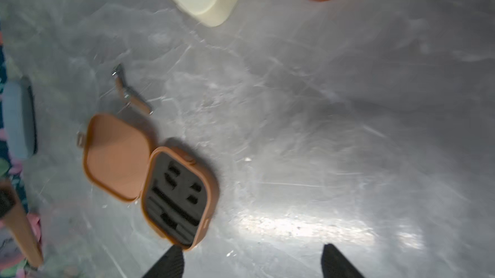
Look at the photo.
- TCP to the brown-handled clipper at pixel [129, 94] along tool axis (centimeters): 22.3
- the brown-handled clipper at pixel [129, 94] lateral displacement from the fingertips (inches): 6.8 left
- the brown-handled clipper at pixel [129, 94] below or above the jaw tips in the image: above
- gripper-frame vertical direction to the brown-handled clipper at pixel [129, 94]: up
